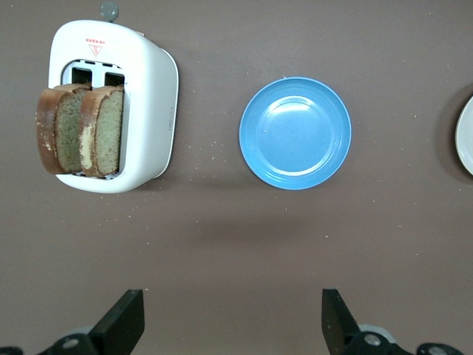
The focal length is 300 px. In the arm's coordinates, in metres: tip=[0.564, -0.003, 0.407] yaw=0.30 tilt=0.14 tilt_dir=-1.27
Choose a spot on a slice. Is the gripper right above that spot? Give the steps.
Slice: at (102, 110)
Where the gripper would land: (247, 164)
Gap right in the picture ≈ -0.154 m
Gap up in the picture ≈ 0.101 m
Picture right, in the arm's axes = (cos(yaw), sin(yaw)) = (cos(0.30), sin(0.30)) = (0.955, 0.296)
Picture up, in the arm's axes = (-sin(yaw), cos(yaw)) = (-0.296, 0.955)
Move = gap right · picture right + gap up · picture up = -0.154 · (0.955, 0.296) + 0.101 · (-0.296, 0.955) = (-0.177, 0.051) m
Target = tip + move = (0.564, -0.003) + (-0.177, 0.051) = (0.387, 0.048) m
Length of the move = √((-0.177)² + 0.051²) = 0.184 m
Lined up (within 0.02 m)? 0.184 ≥ 0.02, so no
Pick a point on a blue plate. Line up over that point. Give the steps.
Blue plate: at (295, 123)
Where the gripper would land: (247, 164)
Gap right in the picture ≈ 0.090 m
Gap up in the picture ≈ 0.074 m
Picture right, in the arm's axes = (cos(yaw), sin(yaw)) = (cos(0.30), sin(0.30)) = (0.955, 0.296)
Picture up, in the arm's axes = (-sin(yaw), cos(yaw)) = (-0.296, 0.955)
Move = gap right · picture right + gap up · picture up = 0.090 · (0.955, 0.296) + 0.074 · (-0.296, 0.955) = (0.064, 0.097) m
Target = tip + move = (0.564, -0.003) + (0.064, 0.097) = (0.628, 0.094) m
Length of the move = √(0.064² + 0.097²) = 0.116 m
Lined up before moving (within 0.02 m)? 0.116 ≥ 0.02, so no
